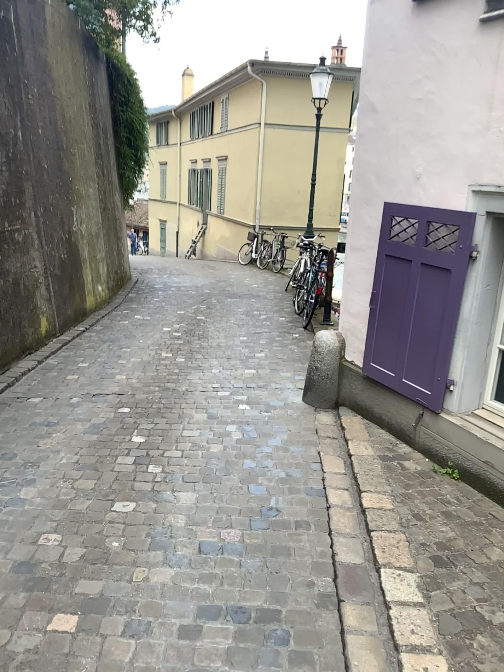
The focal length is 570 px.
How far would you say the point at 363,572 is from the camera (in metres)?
2.34

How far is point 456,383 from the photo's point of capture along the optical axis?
128 inches

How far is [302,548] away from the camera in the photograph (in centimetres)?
249

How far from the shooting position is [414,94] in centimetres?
328

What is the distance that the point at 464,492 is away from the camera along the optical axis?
9.93 ft

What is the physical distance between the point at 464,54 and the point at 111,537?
296cm

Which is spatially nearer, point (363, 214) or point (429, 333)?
point (429, 333)

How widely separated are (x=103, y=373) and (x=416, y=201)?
9.69ft

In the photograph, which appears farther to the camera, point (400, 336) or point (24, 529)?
point (400, 336)

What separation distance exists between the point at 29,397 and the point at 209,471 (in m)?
1.85

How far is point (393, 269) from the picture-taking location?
3521mm

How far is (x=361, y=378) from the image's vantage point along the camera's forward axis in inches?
155

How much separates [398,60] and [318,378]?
2225 millimetres

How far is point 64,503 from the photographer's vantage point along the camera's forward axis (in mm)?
2770

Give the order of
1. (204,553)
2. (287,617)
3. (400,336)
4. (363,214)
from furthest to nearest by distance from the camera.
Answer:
(363,214) > (400,336) > (204,553) > (287,617)

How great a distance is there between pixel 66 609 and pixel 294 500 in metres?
1.22

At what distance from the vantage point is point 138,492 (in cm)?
290

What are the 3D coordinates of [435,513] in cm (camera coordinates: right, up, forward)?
(90, -87, 278)

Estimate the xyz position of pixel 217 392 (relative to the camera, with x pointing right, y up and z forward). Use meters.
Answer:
(-0.27, -0.44, 4.48)

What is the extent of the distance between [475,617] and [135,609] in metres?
1.24

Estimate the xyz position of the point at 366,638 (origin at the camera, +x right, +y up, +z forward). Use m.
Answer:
(0.40, -1.05, 1.99)

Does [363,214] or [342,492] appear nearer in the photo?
[342,492]

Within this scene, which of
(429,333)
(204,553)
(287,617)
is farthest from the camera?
(429,333)
